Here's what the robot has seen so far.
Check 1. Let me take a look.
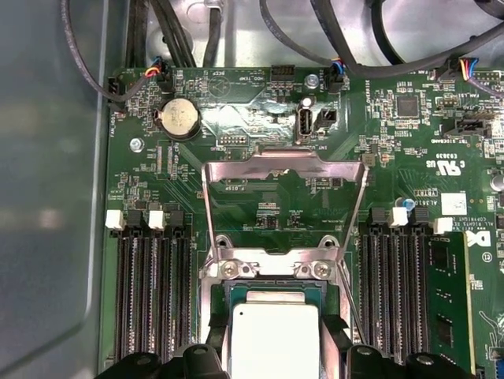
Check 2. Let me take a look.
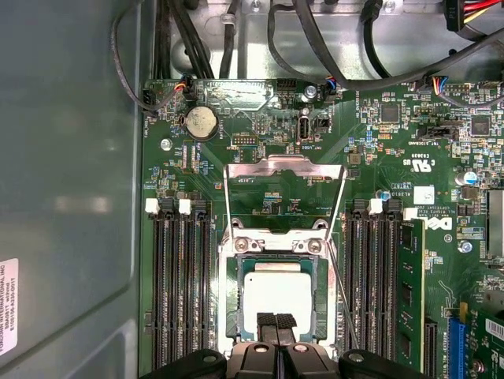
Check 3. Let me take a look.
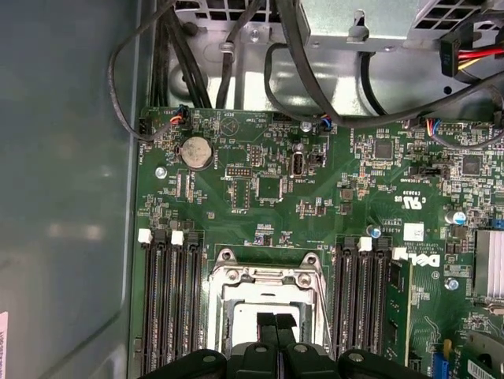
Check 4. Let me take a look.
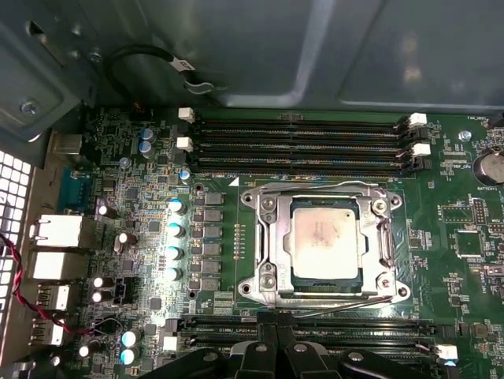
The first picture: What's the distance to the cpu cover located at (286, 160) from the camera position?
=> 16.5 cm.
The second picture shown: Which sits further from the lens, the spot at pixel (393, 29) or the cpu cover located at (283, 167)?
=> The spot at pixel (393, 29), it's more distant.
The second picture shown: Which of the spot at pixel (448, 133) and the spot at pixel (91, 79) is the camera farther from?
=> The farther one is the spot at pixel (448, 133).
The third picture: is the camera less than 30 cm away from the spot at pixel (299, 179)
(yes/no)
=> Yes.
